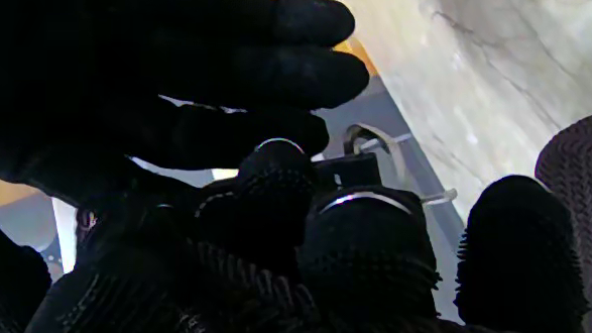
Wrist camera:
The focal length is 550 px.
Which is farther from the spot the photo was taken from, the point at (509, 21) or the point at (455, 54)? The point at (455, 54).
What's the 3D distance the point at (29, 202) to the point at (450, 147)? ~37.2 centimeters.
Camera-to-point at (270, 9) range? ~19.1 centimeters.
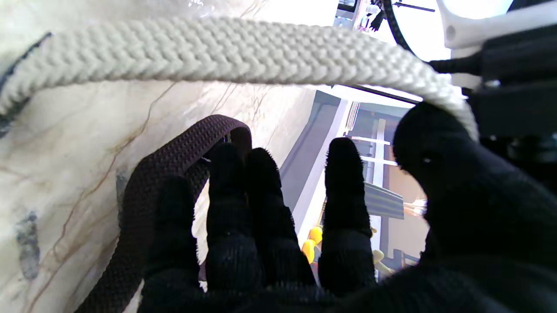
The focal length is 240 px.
Which is farther from the spot the photo was taken from, the point at (402, 212) or the point at (21, 144)? The point at (402, 212).
What's the 3D distance the point at (546, 224) to the point at (64, 136)? ~17.8 centimeters.
Camera-to-point at (546, 224) range? ~4.6 centimeters.
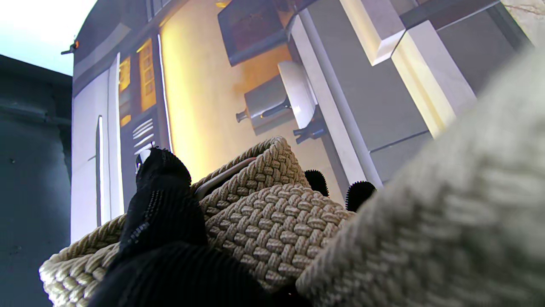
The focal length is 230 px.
Which is farther from the spot the photo was taken from, the point at (387, 16) or the point at (77, 30)? The point at (77, 30).
What's the 3D distance the point at (35, 51) to the point at (387, 16)? ~211.0 centimeters.
Camera-to-point at (32, 233) range? ~149.5 centimeters.
